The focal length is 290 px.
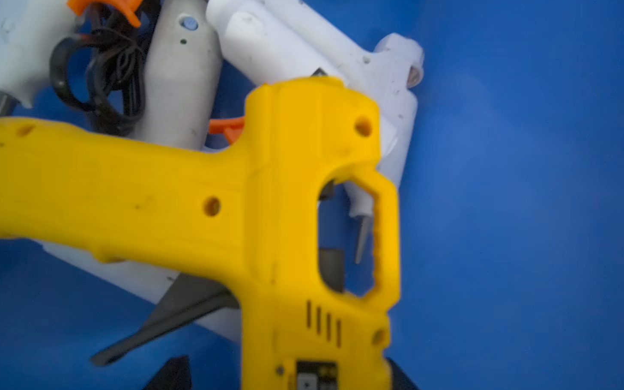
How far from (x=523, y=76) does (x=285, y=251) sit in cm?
12.8

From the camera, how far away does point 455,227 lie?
0.133 m

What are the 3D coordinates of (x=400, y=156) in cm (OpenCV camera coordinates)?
(4.2, -1.7, 14.9)

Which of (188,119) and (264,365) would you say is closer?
(264,365)

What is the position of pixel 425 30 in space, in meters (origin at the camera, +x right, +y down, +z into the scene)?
(0.070, -0.097, 0.195)

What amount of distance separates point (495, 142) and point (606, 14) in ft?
0.158

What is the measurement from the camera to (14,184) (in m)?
0.066

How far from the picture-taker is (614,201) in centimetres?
9.2

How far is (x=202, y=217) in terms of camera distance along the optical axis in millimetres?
67

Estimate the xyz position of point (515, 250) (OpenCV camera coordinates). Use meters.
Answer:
(0.070, 0.018, 0.110)

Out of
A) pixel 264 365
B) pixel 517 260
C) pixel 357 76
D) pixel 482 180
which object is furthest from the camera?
pixel 357 76

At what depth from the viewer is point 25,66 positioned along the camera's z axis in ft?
0.339

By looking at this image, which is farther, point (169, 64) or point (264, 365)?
point (169, 64)

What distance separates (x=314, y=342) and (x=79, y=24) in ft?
0.485

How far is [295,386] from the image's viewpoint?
61mm

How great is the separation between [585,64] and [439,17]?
0.096 meters

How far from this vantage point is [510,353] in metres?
0.100

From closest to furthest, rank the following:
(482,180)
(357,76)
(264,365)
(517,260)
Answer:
(264,365) < (517,260) < (482,180) < (357,76)

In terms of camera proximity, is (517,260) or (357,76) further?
(357,76)

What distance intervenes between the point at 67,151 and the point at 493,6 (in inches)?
7.69

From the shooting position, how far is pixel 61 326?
4.68 inches

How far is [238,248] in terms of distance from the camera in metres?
0.065

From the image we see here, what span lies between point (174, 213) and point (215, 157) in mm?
17
